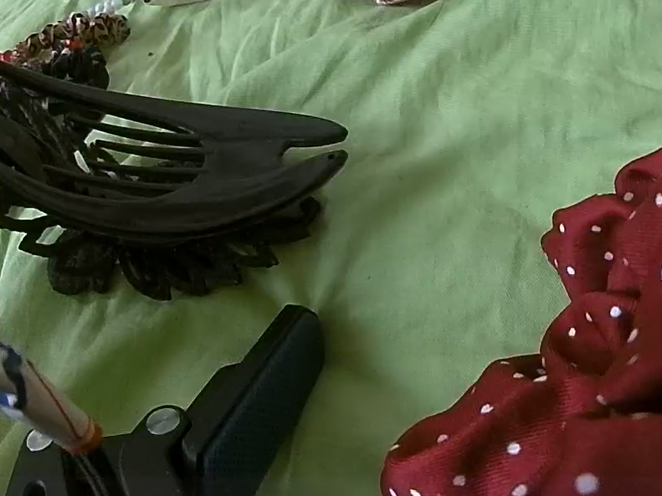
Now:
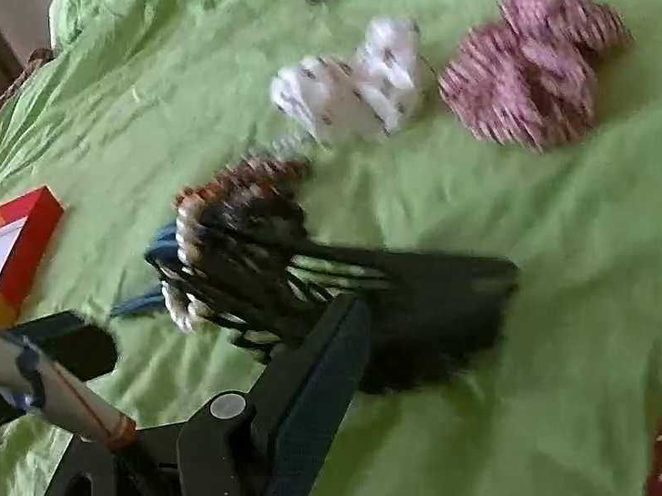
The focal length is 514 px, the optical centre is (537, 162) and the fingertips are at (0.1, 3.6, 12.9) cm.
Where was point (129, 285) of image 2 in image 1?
out of view
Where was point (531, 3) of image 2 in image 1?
out of view
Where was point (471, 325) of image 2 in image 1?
[282, 212]
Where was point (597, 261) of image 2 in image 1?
[447, 131]
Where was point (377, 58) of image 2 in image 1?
out of view
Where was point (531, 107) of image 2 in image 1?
out of view
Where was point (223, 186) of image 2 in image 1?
[28, 46]
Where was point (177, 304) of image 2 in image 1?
out of view
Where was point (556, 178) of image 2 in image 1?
[405, 34]
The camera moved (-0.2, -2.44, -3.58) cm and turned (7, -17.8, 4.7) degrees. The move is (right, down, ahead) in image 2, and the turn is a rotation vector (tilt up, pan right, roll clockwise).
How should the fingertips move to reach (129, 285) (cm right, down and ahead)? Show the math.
Match in image 1: out of view, so can't triangulate
Estimated depth ~ 21.6 cm
Right of the camera ~ -23.1 cm
Down from the camera ~ 7.0 cm
Offset = (right, down, depth) - fingertips = (-23.1, 7.0, 21.6) - (0.1, 3.6, 12.9) = (-23.2, 3.4, 8.7) cm
Between the fingers? no
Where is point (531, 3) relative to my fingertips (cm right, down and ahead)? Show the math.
Match in image 1: out of view, so can't triangulate
Estimated depth ~ 23.0 cm
Right of the camera ~ -0.3 cm
Down from the camera ~ -7.4 cm
Offset = (right, down, depth) - fingertips = (-0.3, -7.4, 23.0) - (0.1, 3.6, 12.9) = (-0.4, -11.0, 10.1) cm
Between the fingers? no
